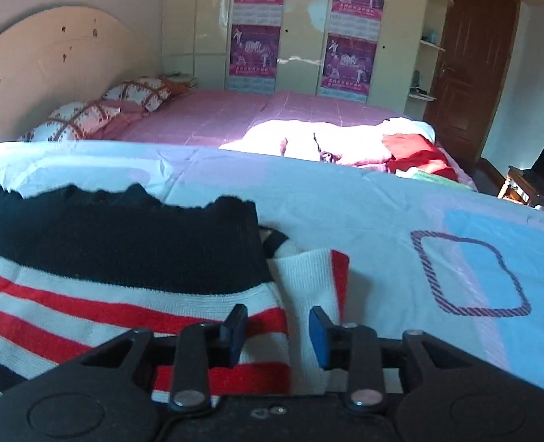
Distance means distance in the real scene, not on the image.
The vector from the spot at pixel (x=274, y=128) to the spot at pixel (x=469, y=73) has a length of 263.0 centimeters.
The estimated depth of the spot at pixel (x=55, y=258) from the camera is 19.1 centimeters.
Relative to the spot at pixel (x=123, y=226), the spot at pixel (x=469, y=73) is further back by 211.0 centimeters.
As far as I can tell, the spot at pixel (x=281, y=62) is 217.2 centimeters from the camera.
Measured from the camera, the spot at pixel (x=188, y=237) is 21.6 centimeters away.
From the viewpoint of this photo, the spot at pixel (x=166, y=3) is 186.8 centimeters away.
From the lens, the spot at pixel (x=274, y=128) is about 113.1 centimeters away.
